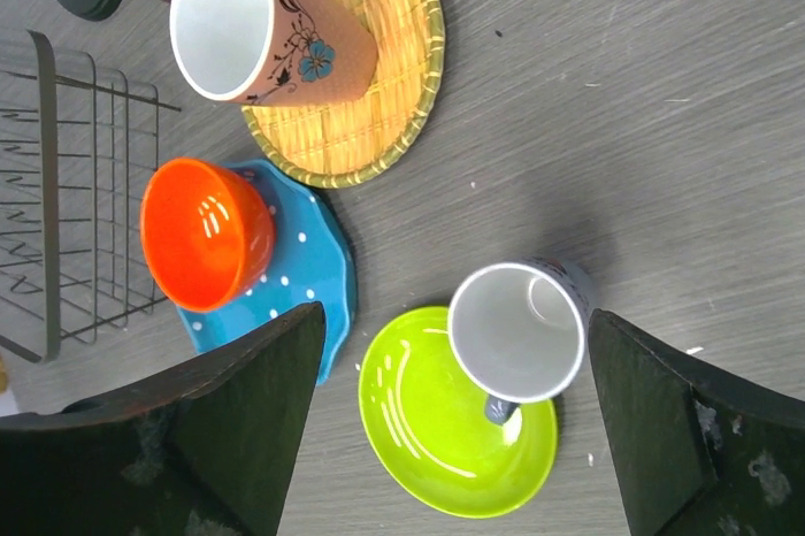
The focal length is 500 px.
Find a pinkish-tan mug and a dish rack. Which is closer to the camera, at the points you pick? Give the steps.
Pinkish-tan mug: pixel (271, 46), depth ≈ 24.7 cm
Dish rack: pixel (45, 134), depth ≈ 33.7 cm
Comparison: 24.7 < 33.7
Closer to the camera: pinkish-tan mug
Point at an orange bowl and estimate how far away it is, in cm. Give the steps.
Position in the image: (207, 226)
Opposite edges: (160, 167), (243, 291)
Span in the image = √((243 − 160)² + (291 − 167)²) = 149 px
Actual span ≈ 11.1 cm
Depth = focal length × actual span ÷ span in the image = 500 × 11.1 ÷ 149 = 37.2 cm
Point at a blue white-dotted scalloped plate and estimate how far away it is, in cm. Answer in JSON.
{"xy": [308, 276], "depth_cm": 39.0}
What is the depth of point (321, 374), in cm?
38.4
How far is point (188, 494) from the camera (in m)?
0.08
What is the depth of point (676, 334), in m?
0.29
